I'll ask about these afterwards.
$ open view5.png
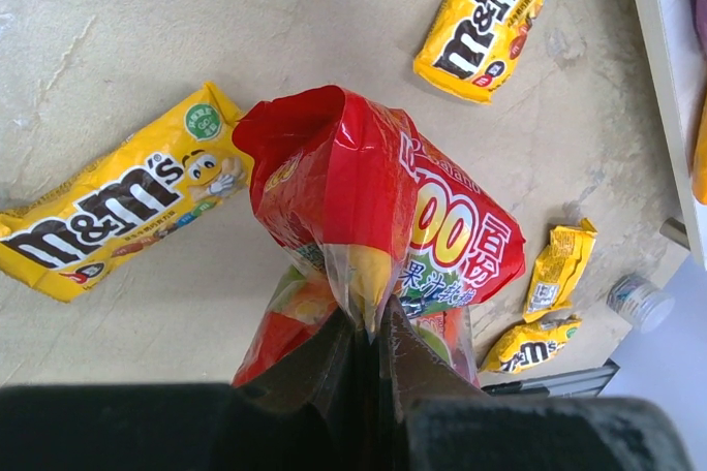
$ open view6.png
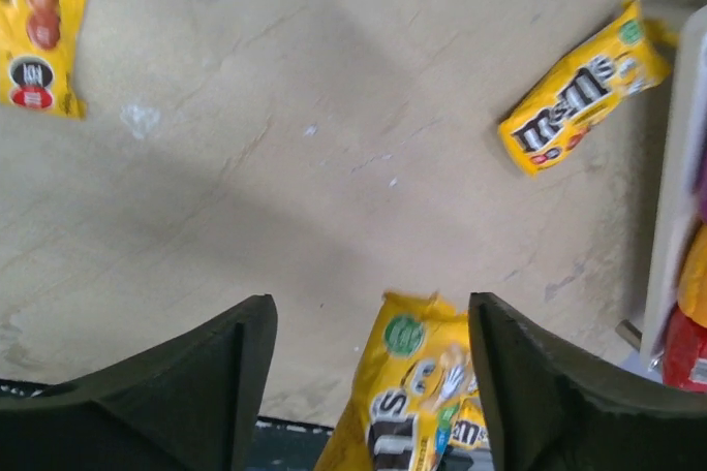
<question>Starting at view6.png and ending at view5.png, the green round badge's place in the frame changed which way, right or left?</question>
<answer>left</answer>
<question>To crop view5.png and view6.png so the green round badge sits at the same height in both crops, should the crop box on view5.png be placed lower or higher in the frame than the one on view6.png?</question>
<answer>higher</answer>
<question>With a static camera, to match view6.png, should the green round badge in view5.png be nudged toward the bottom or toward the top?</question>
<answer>toward the bottom</answer>
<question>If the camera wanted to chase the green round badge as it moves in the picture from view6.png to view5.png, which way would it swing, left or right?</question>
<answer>left</answer>
